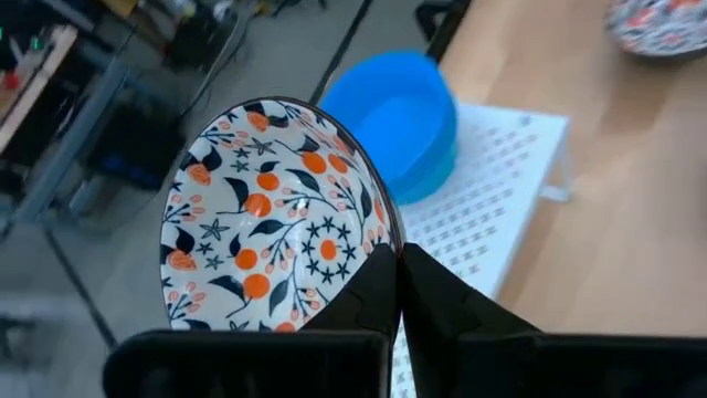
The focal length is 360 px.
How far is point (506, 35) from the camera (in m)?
0.52
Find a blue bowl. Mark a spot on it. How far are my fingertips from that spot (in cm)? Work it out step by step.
Where the fingertips would meet: at (389, 265), depth ≈ 11.0 cm
Blue bowl: at (400, 119), depth ≈ 31.4 cm
Ahead = object depth - fingertip depth = 31.4 - 11.0 = 20.4 cm
Right of the fingertips ≈ 2.8 cm
Down from the fingertips ≈ -9.2 cm
Distance = sqrt(ahead^2 + right^2 + down^2) = sqrt(20.4^2 + 2.8^2 + (-9.2)^2) = 22.6 cm
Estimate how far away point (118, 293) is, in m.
2.09
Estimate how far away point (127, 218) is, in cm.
239.2
